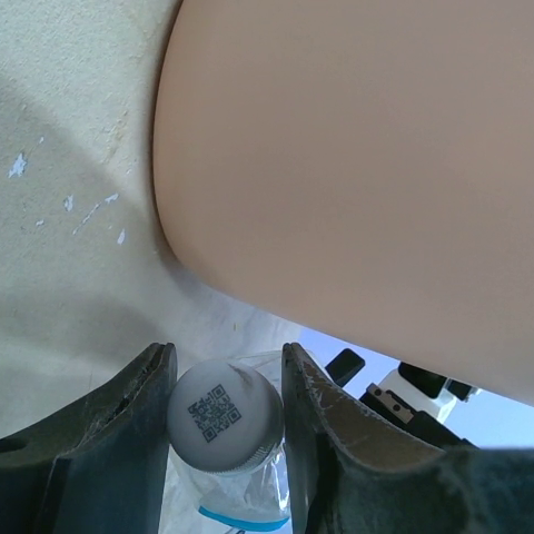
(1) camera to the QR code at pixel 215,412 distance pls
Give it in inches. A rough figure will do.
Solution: 5
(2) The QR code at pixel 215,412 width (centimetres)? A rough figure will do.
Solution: 1
